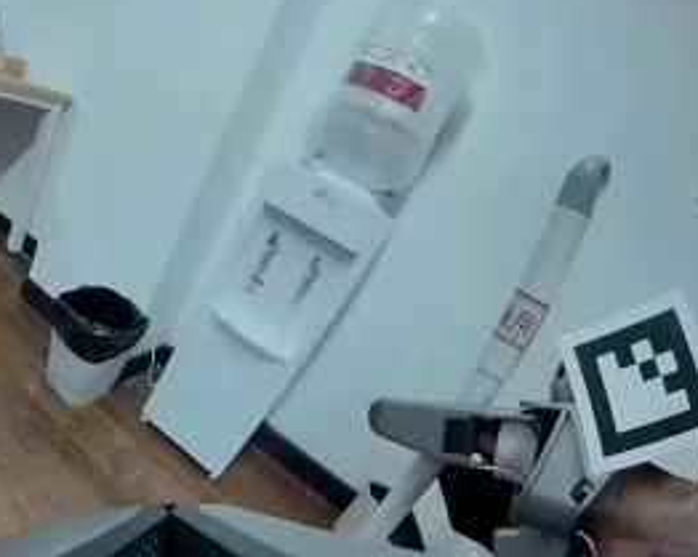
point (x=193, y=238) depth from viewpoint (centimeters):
109.2
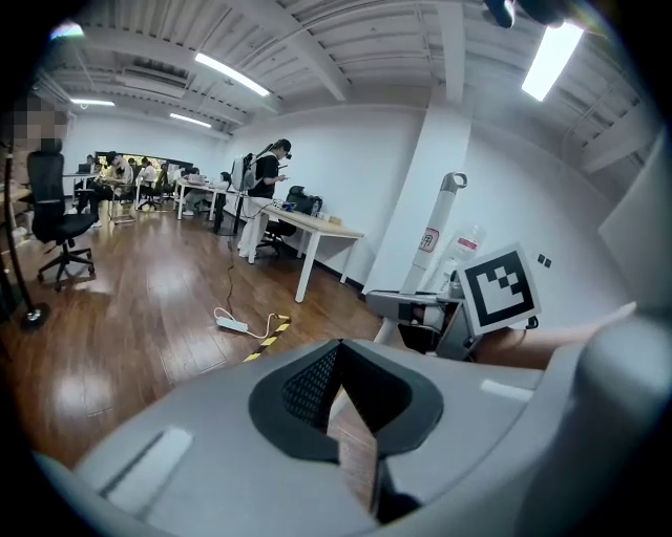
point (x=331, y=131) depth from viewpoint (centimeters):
211.1
